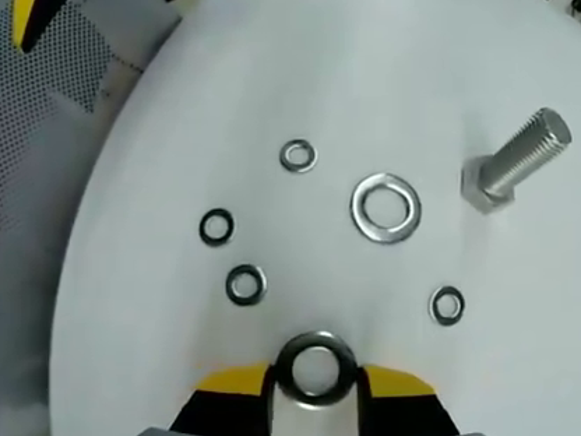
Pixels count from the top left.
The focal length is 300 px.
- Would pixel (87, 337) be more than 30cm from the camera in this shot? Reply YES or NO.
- NO.
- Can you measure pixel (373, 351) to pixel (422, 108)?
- 13.9cm.
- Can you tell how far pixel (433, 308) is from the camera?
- 12.4cm.
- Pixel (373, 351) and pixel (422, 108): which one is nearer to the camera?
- Pixel (373, 351).
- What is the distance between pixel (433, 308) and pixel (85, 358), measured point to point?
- 18.9cm.
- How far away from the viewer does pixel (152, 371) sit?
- 12.2cm.
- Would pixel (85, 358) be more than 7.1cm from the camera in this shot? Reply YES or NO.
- YES.
